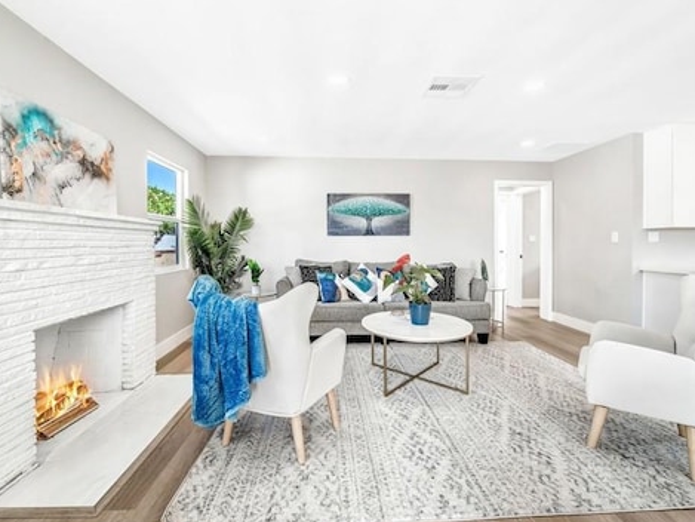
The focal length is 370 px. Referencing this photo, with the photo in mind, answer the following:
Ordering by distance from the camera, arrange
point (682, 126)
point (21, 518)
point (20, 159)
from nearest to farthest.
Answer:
point (21, 518) < point (20, 159) < point (682, 126)

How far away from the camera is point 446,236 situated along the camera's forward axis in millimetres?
5384

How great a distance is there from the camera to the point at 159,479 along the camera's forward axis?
1.87m

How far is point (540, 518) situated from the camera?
161 cm

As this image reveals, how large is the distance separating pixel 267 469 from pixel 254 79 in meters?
2.50

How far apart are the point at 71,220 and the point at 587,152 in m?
5.51

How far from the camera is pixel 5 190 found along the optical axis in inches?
73.2

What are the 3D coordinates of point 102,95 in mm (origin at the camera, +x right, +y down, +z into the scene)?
(-1844, -1252, 2683)

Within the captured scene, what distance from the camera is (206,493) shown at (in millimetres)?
1755

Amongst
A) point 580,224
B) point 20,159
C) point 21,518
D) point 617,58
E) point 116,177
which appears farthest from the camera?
point 580,224

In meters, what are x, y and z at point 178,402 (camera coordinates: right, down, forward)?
(-1.21, 1.00, 2.66)

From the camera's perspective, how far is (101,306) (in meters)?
2.43

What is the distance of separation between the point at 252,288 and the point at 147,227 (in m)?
2.13

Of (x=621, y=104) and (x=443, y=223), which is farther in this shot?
(x=443, y=223)

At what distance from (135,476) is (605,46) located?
11.7ft

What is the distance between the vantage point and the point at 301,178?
513cm

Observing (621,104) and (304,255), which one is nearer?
(621,104)

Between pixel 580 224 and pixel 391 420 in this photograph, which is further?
pixel 580 224

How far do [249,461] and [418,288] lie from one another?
1602mm

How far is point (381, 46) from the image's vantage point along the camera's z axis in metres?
2.16

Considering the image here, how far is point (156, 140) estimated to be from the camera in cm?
355

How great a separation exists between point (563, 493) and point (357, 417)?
117 cm

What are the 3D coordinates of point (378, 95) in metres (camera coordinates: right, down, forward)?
(0.25, -1.36, 2.93)
